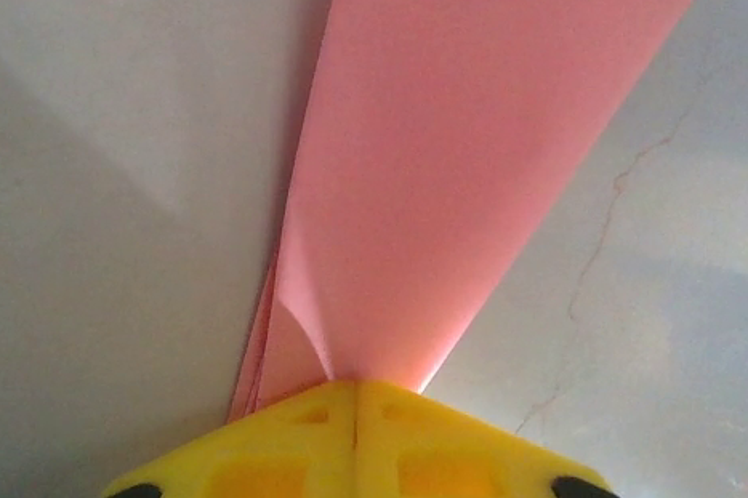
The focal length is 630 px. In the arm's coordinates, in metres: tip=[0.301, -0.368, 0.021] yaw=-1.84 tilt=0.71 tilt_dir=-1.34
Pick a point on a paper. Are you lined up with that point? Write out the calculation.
Paper: at (506, 100)
Going straight down, the gripper lands at: (348, 409)
Error right in the image ≈ 0.029 m
Error up in the image ≈ 0.045 m
Image right, in the arm's axes = (cos(yaw), sin(yaw)) = (cos(-1.84), sin(-1.84)) = (-0.266, -0.964)
Image up, in the arm's axes = (-sin(yaw), cos(yaw)) = (0.964, -0.266)
Move = error right × image right + error up × image up = 0.029 × (-0.266, -0.964) + 0.045 × (0.964, -0.266) = (0.036, -0.040) m
New position = tip + move = (0.301, -0.368) + (0.036, -0.040) = (0.337, -0.408) m
Length of the move = √(0.036² + (-0.040)²) = 0.054 m
Lined up (within 0.02 m)? 0.054 ≥ 0.02, so no
